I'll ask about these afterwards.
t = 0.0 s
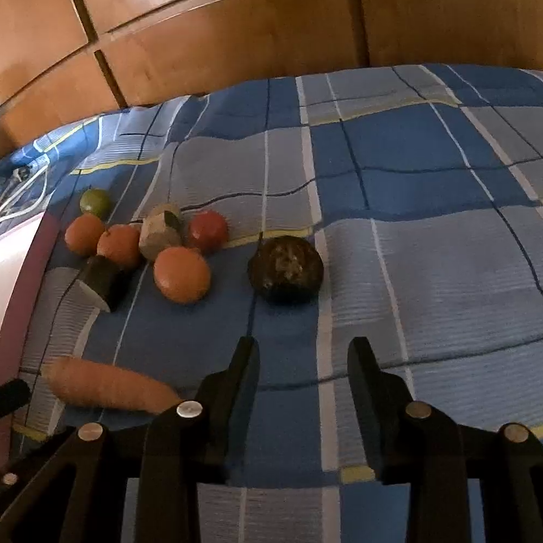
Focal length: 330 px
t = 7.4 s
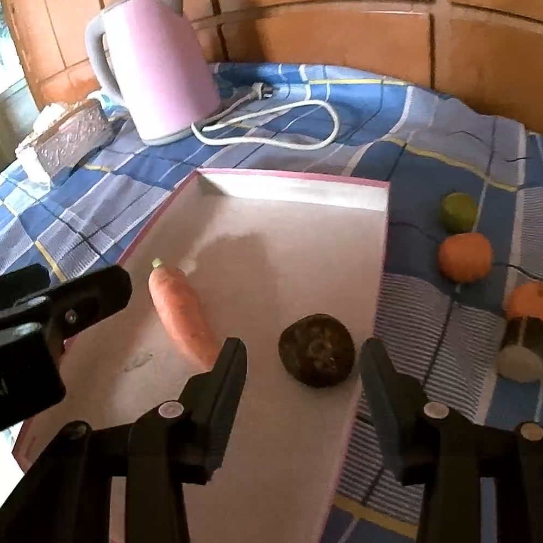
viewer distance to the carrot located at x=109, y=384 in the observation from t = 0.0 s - 148 millimetres.
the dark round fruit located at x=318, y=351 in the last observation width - 41 millimetres.
